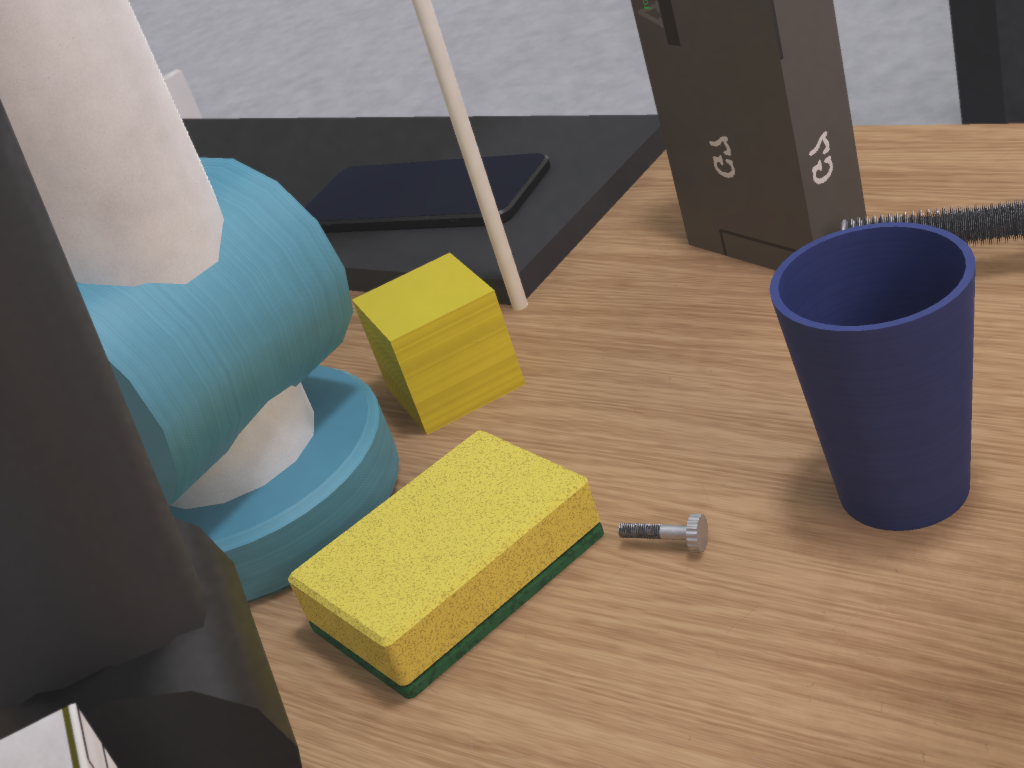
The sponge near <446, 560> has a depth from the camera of 20 inches.
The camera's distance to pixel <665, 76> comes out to 25 inches.
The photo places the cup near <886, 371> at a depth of 17 inches.
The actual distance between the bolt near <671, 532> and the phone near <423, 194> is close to 14 inches.
